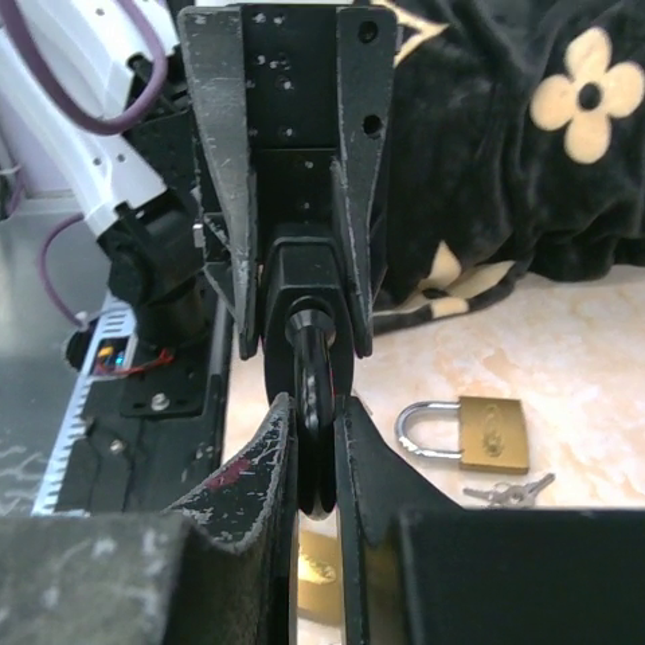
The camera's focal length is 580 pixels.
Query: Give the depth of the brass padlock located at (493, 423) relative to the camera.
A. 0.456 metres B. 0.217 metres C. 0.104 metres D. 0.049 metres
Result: A
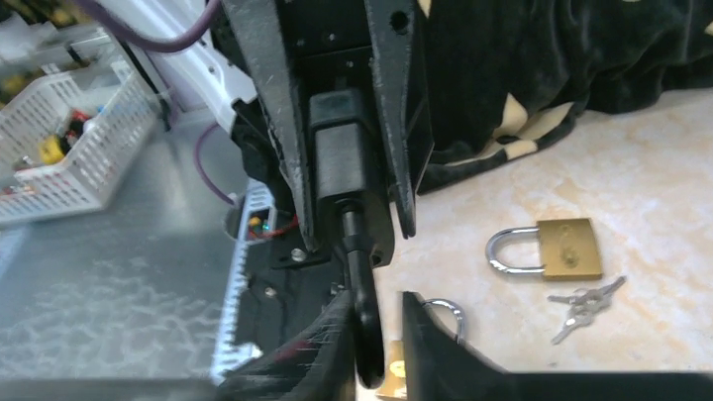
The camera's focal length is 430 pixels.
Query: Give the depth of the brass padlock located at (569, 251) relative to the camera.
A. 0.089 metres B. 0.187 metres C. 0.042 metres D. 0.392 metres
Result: D
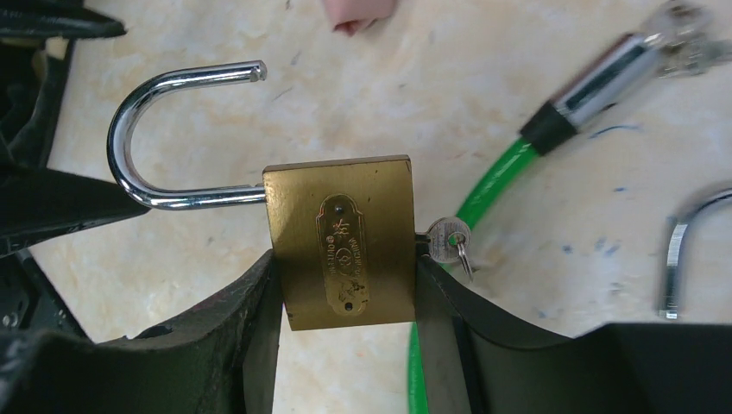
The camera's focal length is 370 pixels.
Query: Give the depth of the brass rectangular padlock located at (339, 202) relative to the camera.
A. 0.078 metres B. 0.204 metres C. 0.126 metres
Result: C
